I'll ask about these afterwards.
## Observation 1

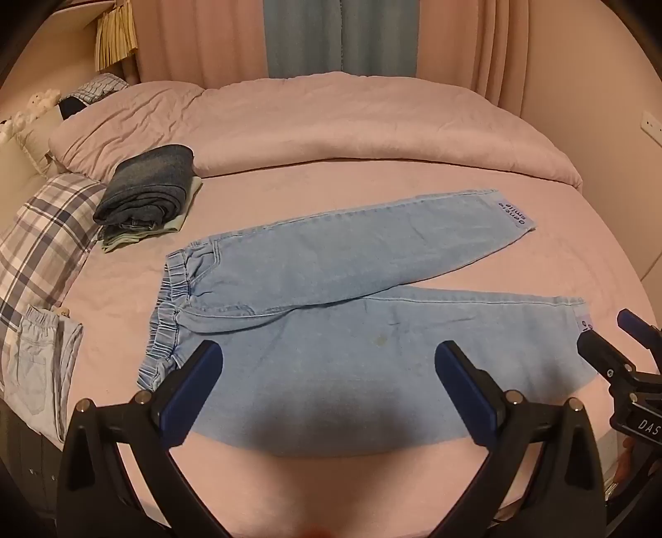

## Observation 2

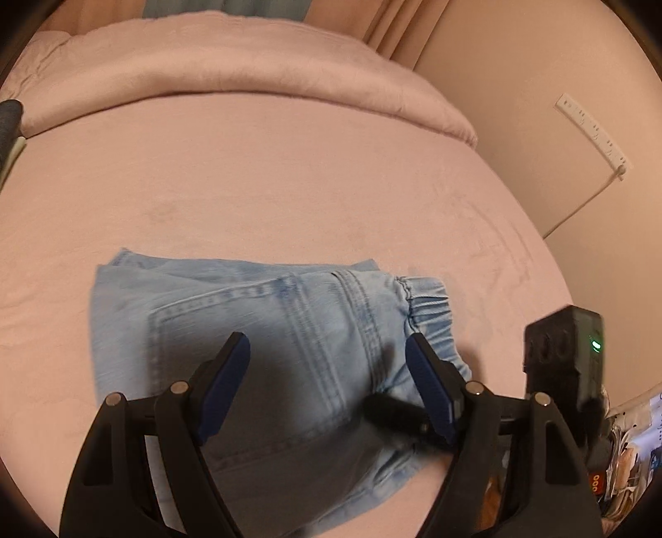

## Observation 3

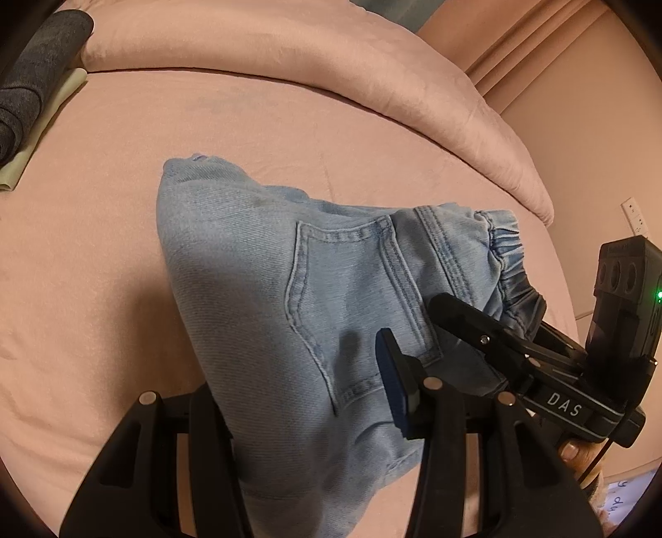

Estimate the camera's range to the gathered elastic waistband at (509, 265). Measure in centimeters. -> 15.2
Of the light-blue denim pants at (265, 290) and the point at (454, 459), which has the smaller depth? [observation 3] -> point at (454, 459)
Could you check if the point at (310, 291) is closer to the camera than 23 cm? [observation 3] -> yes
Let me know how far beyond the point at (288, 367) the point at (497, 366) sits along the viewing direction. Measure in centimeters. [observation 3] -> 2.9
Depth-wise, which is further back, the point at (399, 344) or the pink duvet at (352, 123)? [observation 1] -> pink duvet at (352, 123)
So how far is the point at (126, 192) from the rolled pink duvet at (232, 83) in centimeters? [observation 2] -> 26.2
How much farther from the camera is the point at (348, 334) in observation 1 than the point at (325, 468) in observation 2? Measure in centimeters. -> 15.8
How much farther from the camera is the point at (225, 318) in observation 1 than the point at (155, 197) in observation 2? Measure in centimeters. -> 9.8
